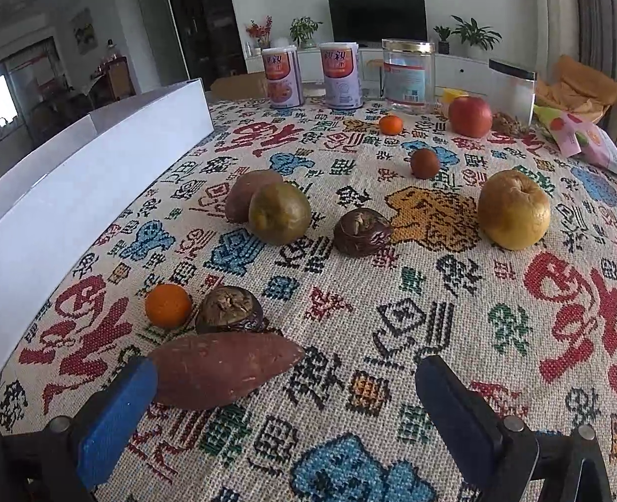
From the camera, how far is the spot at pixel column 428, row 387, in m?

0.094

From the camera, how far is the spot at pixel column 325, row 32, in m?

2.403

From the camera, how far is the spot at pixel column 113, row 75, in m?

3.009

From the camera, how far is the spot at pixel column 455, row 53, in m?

2.084

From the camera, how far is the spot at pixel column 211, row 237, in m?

0.263

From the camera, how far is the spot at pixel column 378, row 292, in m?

0.198

